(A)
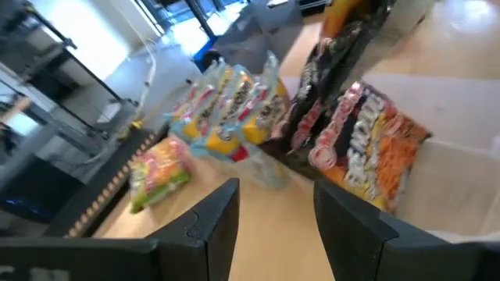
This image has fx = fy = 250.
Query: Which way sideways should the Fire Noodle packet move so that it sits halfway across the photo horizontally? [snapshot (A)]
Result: left
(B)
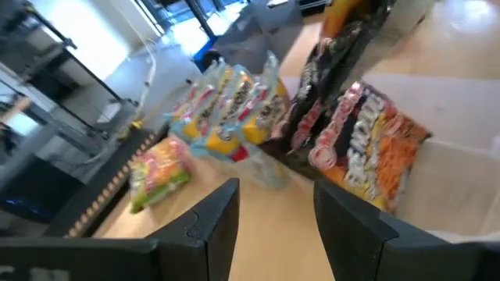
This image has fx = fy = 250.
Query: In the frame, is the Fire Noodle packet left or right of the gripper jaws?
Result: right
